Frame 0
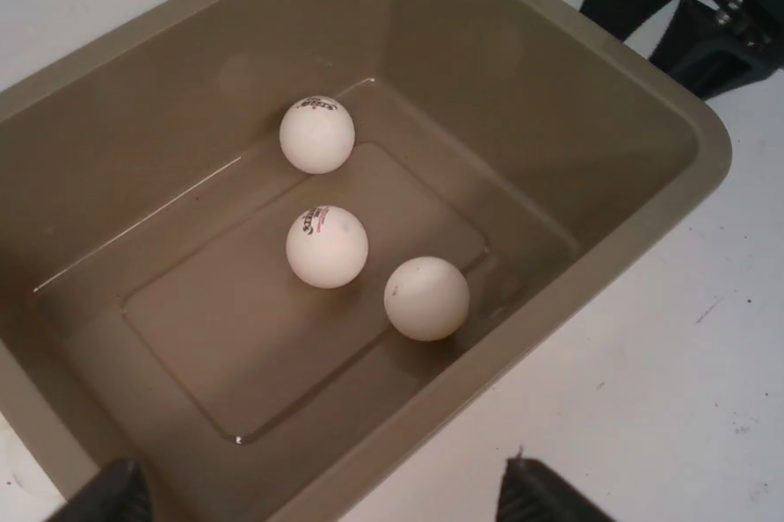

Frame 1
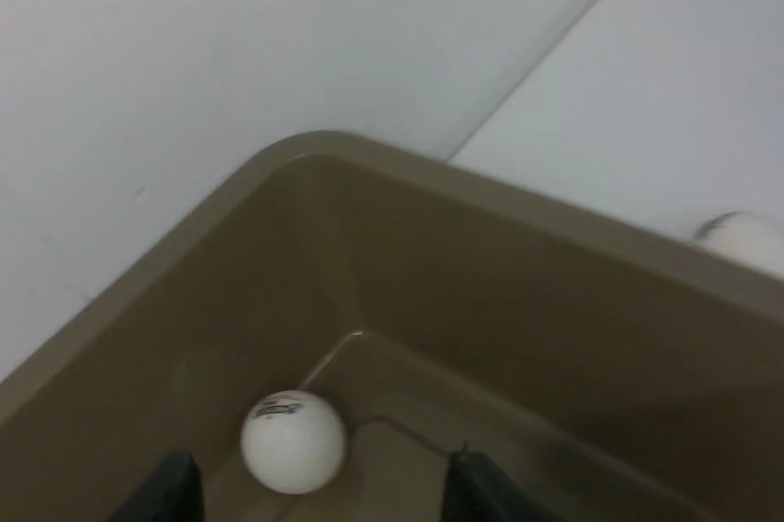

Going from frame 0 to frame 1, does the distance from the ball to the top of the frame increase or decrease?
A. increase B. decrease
A. increase

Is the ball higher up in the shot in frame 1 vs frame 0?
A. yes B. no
B. no

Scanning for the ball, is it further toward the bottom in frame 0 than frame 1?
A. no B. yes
A. no

